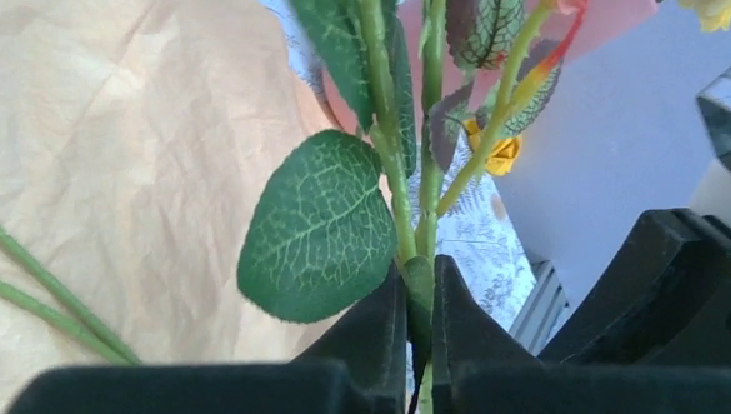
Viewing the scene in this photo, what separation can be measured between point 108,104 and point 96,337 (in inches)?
5.18

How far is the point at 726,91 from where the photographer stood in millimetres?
146

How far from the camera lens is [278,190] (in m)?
0.09

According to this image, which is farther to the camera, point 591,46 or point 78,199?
point 591,46

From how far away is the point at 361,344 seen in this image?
0.275 ft

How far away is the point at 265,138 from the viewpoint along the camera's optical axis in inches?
14.87

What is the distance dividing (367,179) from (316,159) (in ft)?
0.04

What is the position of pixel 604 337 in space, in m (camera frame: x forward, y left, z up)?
(0.179, -0.083, -0.046)

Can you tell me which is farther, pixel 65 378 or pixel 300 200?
pixel 300 200

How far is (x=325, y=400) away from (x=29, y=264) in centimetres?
28.3

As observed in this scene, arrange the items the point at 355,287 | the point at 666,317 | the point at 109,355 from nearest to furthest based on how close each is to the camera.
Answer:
1. the point at 355,287
2. the point at 666,317
3. the point at 109,355

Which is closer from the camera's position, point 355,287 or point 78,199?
point 355,287

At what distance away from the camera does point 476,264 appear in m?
0.62

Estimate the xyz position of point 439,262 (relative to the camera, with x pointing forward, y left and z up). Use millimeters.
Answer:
(131, -18, -13)

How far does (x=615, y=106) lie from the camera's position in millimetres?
686

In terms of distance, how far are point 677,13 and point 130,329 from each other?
66.9 centimetres

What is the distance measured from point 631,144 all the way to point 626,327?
59.1 cm

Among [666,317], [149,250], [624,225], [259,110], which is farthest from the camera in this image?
[624,225]

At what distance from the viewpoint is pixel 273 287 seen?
0.300 feet

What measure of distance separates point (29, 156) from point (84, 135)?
0.101ft

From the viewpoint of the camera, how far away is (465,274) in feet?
1.93

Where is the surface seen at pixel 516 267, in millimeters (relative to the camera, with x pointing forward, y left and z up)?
(700, -203, -80)

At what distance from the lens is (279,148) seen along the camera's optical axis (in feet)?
1.25
